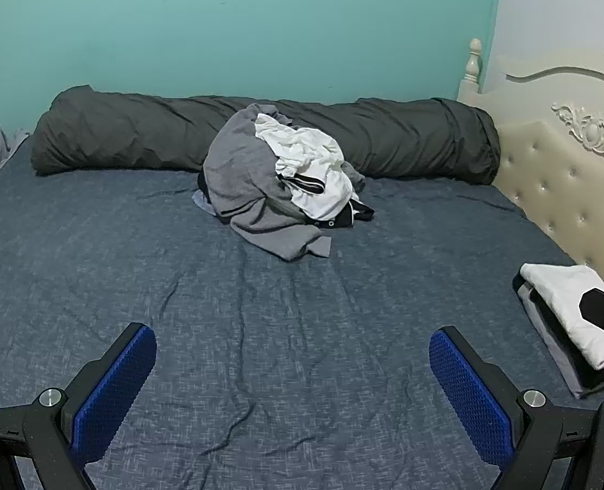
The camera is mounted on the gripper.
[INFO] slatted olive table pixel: Not in the image.
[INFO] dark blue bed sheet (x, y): (128, 269)
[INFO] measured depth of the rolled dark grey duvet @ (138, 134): 94.0 cm.
